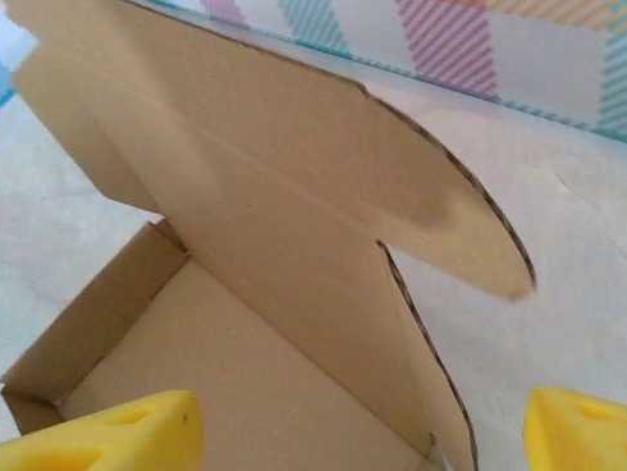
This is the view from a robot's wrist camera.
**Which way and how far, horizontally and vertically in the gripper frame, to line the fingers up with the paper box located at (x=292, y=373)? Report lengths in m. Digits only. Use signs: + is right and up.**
[-0.046, -0.176]

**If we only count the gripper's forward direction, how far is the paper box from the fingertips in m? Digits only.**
0.204

